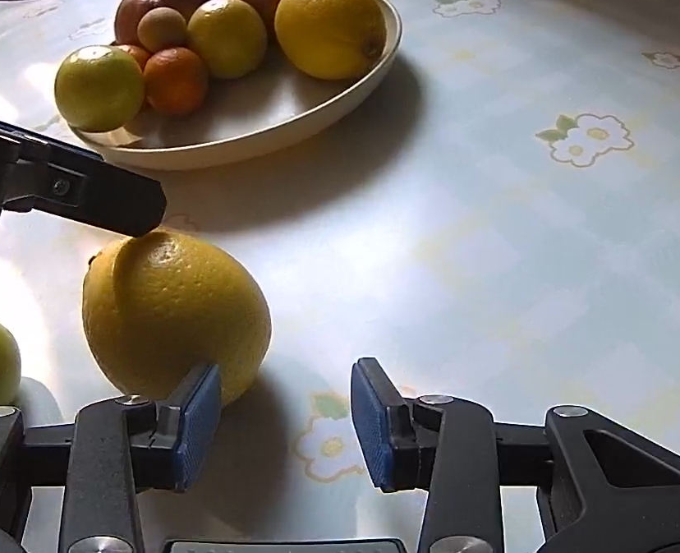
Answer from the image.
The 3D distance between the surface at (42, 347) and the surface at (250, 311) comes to 13.0 cm.
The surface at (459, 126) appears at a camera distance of 28.8 cm.
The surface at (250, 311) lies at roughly 15.4 cm from the camera.
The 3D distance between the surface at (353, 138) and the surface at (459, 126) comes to 5.2 cm.
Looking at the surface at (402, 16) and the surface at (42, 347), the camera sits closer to the surface at (42, 347).
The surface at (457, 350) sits 20.5 cm from the camera.
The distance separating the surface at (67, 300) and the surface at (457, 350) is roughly 16.5 cm.
